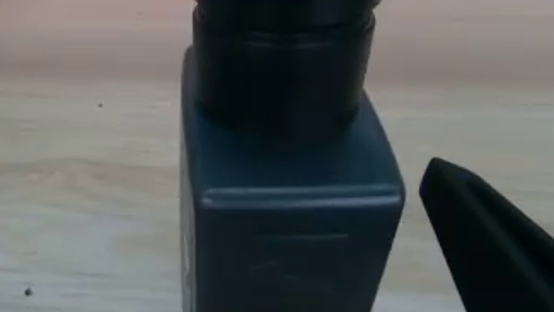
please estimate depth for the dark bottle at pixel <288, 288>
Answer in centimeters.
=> Approx. 9.4 cm.
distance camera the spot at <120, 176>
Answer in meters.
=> Approx. 0.238 m.
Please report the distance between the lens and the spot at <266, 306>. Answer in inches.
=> Approx. 3.8 in.
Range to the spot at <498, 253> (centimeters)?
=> Approx. 10.3 cm.
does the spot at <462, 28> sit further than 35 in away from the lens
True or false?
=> False.
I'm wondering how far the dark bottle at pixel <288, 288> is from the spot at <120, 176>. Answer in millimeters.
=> Approx. 161 mm.
